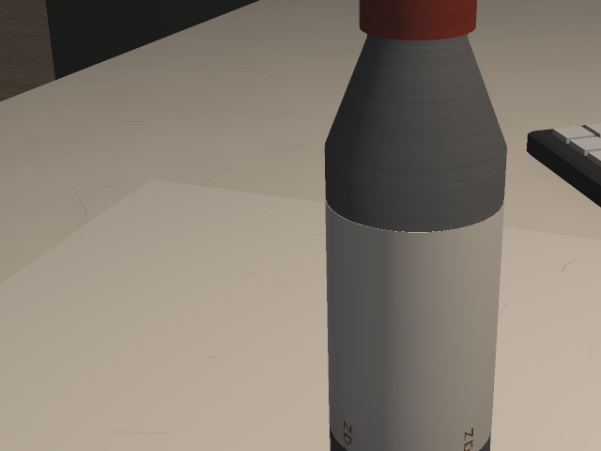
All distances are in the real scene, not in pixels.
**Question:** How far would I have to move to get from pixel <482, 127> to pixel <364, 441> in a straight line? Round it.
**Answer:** Looks like 4 inches.

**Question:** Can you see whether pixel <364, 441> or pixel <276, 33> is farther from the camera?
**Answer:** It's pixel <276, 33>.

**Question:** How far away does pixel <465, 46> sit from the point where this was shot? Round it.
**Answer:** I'd say 11 inches.

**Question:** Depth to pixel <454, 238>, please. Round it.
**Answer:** 11 inches.

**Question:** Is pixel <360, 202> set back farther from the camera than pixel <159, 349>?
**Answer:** no

